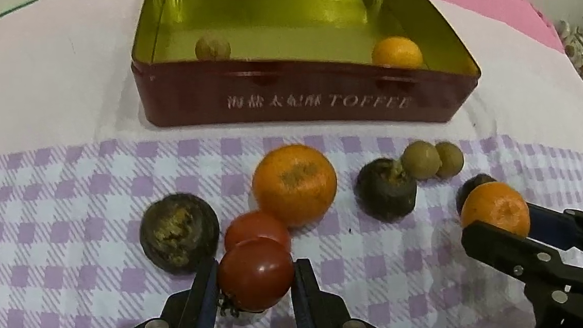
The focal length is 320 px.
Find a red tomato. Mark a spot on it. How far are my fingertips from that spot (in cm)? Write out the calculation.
Where the fingertips would meet: at (253, 266), depth ≈ 13.1 cm
Red tomato: at (256, 274), depth ≈ 10.5 cm
Ahead = object depth - fingertip depth = 10.5 - 13.1 = -2.6 cm
Right of the fingertips ≈ 0.1 cm
Down from the fingertips ≈ -0.4 cm
Distance = √(ahead² + right² + down²) = √((-2.6)² + 0.1² + (-0.4)²) = 2.6 cm
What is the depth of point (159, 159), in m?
0.179
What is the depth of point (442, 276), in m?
0.157
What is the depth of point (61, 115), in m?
0.191
